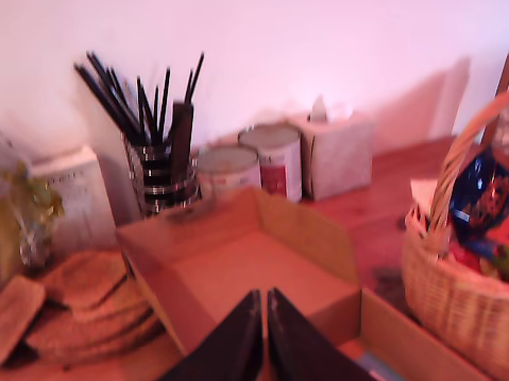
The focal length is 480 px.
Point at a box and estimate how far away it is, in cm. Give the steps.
Pixel: (338, 146)
Edges: (302, 159), (372, 144)
Span in pixels = sqrt((372 - 302)^2 + (159 - 144)^2) = 72 px
Physical span: about 12.0 cm
Distance = focal length * physical span / span in pixels = 480 * 12.0 / 72 = 80.0 cm
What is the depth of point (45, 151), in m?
0.674
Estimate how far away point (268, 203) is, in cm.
61.6
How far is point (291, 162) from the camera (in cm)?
74.3
